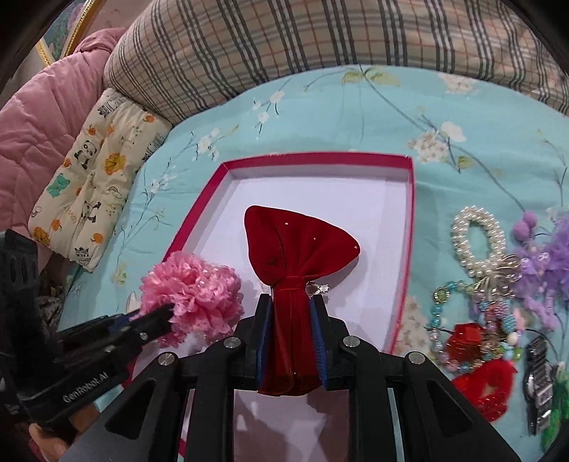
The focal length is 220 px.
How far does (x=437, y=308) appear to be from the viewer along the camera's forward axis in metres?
0.126

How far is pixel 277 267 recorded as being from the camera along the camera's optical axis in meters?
0.142

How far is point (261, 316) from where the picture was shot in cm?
9.8

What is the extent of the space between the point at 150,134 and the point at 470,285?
0.635 metres

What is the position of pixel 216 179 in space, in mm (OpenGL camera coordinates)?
(-86, 77, -244)

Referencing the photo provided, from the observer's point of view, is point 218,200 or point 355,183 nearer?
point 355,183

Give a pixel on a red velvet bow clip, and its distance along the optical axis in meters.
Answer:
(295, 245), 0.147 meters

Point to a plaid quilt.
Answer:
(320, 42)

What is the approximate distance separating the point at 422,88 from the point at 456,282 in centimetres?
23.9

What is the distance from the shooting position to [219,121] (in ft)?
1.077

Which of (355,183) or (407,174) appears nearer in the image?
(407,174)

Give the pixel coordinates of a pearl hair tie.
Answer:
[476,241]

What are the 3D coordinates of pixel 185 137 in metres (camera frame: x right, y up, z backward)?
(-0.201, 0.209, -0.362)

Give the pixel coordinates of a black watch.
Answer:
[540,376]

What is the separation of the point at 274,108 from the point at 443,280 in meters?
0.295

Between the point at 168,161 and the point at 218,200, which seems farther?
the point at 168,161

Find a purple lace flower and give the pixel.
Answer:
(544, 262)

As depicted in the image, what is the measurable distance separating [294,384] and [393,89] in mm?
312

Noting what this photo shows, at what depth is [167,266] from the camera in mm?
164

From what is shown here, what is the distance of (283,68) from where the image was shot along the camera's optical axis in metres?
0.281

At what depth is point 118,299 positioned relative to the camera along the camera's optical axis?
0.815 feet

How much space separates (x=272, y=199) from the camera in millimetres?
222
